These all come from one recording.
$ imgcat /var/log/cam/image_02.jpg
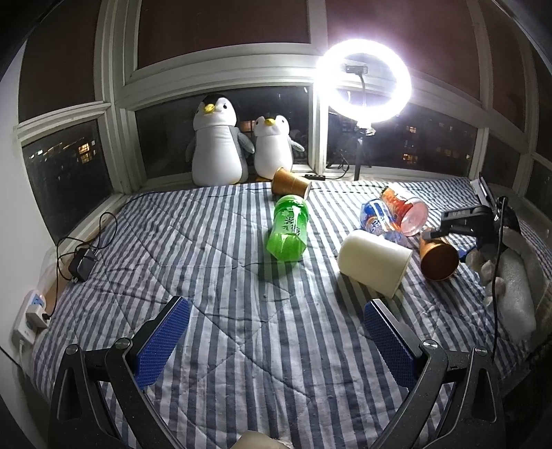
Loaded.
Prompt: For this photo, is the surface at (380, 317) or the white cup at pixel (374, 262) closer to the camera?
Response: surface at (380, 317)

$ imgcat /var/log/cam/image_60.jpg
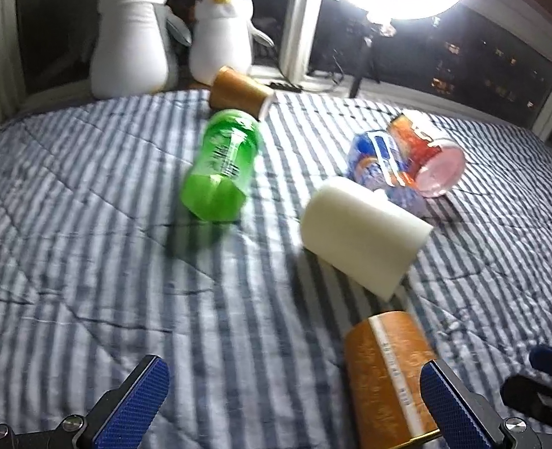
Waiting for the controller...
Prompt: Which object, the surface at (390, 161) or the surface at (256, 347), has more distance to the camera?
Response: surface at (390, 161)

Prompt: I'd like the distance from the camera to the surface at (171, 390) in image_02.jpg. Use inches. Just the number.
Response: 6.6

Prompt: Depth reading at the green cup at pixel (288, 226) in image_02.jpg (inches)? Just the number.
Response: 12.8

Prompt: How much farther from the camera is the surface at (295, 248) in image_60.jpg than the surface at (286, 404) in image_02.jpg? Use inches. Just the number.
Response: 4.5

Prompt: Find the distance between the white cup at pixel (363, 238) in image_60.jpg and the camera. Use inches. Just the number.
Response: 8.7

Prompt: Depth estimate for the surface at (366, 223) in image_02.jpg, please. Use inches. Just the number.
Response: 14.4

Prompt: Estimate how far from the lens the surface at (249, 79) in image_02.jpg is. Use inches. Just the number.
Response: 20.3

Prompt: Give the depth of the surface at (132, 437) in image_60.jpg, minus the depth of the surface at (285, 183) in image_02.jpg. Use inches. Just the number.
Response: -16.7

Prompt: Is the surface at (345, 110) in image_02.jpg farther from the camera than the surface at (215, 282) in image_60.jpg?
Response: yes

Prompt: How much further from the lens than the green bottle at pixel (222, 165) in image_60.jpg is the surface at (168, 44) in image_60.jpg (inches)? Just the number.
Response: 8.2

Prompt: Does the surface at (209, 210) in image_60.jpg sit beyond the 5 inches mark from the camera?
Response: yes

